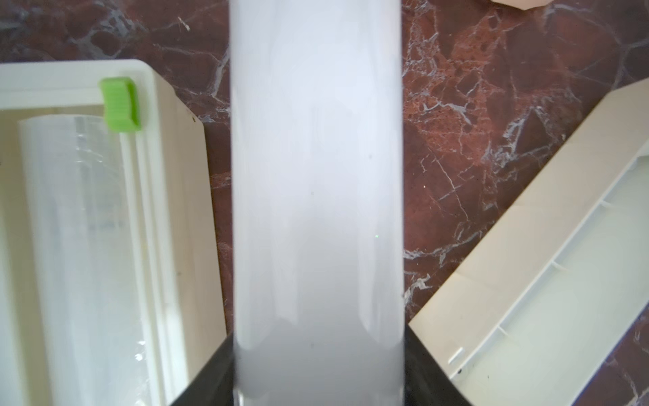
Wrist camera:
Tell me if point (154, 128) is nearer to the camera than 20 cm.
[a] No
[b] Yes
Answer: b
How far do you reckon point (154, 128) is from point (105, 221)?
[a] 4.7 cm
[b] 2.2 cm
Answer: a
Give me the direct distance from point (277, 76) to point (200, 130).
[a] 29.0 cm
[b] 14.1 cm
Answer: b
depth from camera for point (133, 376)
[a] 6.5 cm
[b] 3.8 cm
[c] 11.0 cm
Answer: c
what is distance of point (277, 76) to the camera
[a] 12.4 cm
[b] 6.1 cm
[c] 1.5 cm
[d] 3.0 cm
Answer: b
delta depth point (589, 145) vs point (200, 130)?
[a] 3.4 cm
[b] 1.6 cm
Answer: a
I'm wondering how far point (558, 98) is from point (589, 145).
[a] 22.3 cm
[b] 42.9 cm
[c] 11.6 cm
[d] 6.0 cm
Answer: d
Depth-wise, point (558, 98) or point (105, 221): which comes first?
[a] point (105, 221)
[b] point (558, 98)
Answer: a
